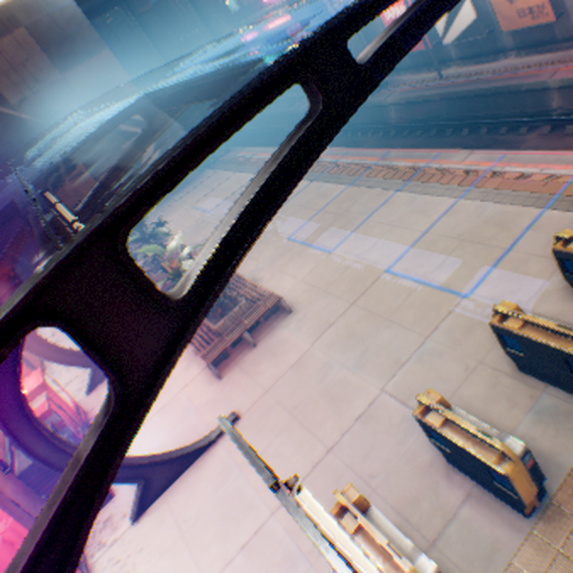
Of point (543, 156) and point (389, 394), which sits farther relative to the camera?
point (543, 156)

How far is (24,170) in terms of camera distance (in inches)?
663

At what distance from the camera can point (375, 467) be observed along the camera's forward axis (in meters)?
10.3

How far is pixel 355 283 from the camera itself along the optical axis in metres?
15.1

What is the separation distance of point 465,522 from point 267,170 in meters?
6.45

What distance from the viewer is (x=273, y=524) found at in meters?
10.8

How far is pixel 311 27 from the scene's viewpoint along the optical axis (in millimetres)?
27412

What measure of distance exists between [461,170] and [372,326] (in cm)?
665

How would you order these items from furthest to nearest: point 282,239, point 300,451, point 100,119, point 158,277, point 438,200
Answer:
point 158,277 → point 282,239 → point 100,119 → point 438,200 → point 300,451

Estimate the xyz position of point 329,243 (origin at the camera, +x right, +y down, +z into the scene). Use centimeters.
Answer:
(148, -151, 1782)

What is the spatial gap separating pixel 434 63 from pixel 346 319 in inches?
629

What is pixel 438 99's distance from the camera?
2348 centimetres

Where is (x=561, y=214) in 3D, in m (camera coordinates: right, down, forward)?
(6.60, -1.72, 12.15)

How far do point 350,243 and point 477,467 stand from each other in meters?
9.76

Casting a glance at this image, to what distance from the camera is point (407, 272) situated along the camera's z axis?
14.1 m

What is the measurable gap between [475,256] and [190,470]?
818 centimetres

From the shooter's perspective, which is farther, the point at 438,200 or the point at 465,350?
the point at 438,200

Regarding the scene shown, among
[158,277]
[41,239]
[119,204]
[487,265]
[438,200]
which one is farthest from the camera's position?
[158,277]

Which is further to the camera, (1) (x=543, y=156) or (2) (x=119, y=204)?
(1) (x=543, y=156)

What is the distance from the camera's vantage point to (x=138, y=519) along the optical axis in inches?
517

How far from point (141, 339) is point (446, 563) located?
6.05 metres

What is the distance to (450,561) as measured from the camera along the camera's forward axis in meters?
8.28

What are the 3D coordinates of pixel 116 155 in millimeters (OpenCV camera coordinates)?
(-9933, -7992, 32779)
